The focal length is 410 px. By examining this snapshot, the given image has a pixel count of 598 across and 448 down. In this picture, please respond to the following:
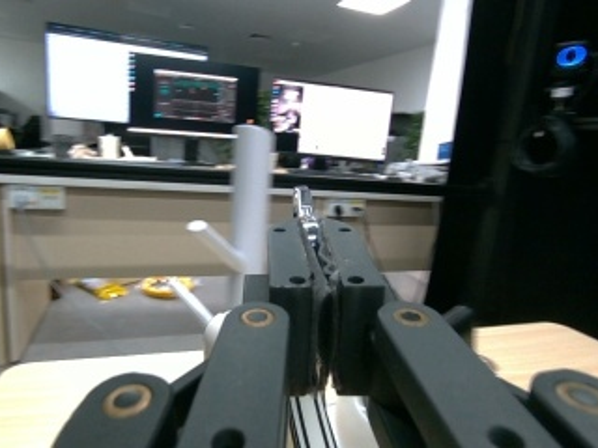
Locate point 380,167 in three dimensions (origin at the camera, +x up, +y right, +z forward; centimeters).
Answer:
(27.8, 39.2, 200.4)

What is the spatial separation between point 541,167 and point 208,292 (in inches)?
68.98

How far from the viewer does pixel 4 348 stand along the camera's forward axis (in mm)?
1436

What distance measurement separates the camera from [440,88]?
204.2 cm

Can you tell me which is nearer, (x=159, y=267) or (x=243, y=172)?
(x=243, y=172)

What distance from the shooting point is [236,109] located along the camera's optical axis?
182.3 cm

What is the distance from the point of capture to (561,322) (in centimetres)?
119.7

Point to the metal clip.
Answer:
(303,206)

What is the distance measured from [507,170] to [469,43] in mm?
387

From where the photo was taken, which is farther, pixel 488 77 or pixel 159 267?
pixel 159 267

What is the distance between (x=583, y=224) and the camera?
44.99 inches

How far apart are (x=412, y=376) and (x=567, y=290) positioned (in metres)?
1.36

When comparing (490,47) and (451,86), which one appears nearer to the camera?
(490,47)

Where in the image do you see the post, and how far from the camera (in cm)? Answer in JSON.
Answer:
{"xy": [253, 204], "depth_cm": 21.1}

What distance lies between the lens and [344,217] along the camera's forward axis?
160.8 centimetres

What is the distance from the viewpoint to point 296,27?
425.4 cm

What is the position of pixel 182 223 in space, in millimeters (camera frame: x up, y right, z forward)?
(4, -448, 1529)

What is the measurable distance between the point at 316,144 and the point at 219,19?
10.204 ft

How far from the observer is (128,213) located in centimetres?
147.0
